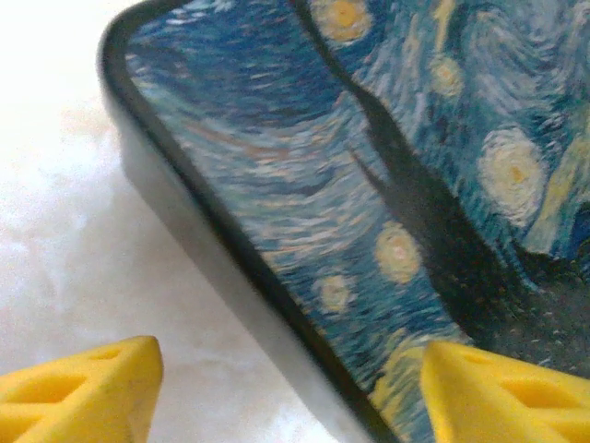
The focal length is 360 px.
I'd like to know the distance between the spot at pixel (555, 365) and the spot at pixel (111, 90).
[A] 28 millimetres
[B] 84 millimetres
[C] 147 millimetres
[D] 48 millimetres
C

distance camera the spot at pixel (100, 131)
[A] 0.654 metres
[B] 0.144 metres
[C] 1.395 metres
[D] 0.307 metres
B

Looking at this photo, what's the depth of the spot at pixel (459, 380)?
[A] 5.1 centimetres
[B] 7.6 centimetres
B

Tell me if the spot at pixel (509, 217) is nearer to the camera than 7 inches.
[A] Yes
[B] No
A

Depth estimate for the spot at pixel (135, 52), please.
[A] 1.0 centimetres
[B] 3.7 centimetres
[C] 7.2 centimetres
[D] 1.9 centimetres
C

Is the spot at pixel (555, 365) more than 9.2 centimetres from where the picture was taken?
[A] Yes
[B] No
A

